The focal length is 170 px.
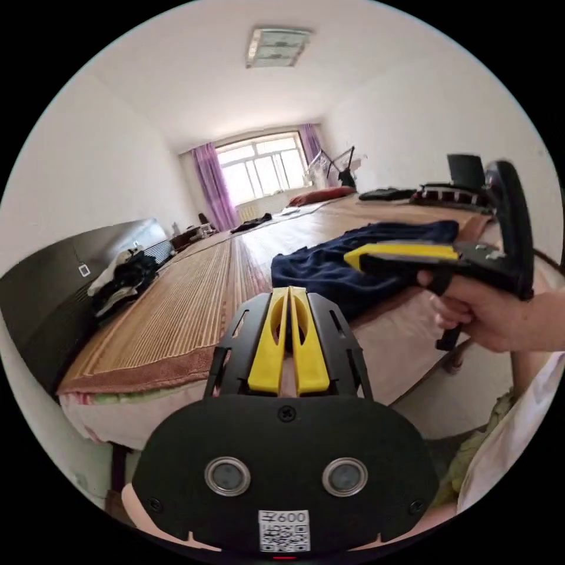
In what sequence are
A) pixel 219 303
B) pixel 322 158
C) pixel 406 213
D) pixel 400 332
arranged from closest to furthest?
pixel 400 332, pixel 219 303, pixel 406 213, pixel 322 158

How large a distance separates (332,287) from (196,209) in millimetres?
5271

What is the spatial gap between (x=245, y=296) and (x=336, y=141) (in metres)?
5.34

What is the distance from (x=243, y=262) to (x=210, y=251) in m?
0.63

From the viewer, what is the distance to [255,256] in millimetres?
762

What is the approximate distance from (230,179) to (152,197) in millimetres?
2766

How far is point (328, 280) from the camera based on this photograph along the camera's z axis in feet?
1.07

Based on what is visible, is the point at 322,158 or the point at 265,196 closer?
the point at 322,158

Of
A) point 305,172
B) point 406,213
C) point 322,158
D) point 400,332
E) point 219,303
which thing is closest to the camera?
point 400,332

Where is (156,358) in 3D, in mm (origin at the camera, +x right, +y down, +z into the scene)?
(-300, 166, 301)

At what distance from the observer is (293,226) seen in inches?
43.80

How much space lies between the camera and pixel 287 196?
468.4cm

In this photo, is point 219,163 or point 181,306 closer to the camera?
point 181,306

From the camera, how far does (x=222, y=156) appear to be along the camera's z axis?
150.32 inches

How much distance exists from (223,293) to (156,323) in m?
0.26

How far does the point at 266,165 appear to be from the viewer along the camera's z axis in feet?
14.05

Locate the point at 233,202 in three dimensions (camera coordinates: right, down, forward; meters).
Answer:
(-1.527, -2.550, 4.536)

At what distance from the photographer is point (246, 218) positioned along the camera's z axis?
464.2cm

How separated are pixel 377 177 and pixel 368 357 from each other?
173.10 inches

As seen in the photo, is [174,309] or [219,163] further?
[219,163]

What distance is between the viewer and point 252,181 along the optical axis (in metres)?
4.40

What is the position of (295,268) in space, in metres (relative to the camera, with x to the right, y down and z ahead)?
(0.031, -0.052, 0.461)

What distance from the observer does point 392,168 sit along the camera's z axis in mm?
2567
